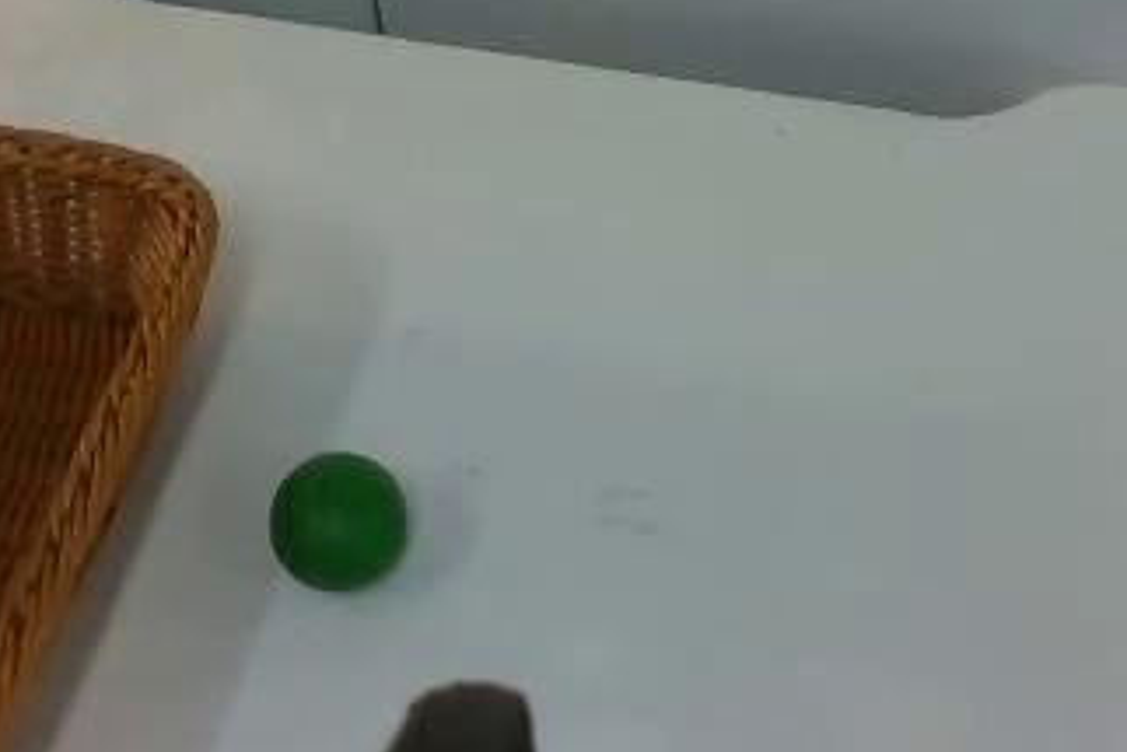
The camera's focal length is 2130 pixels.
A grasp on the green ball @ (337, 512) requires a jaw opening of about 4.3cm.
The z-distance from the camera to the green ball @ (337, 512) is 66.6cm.
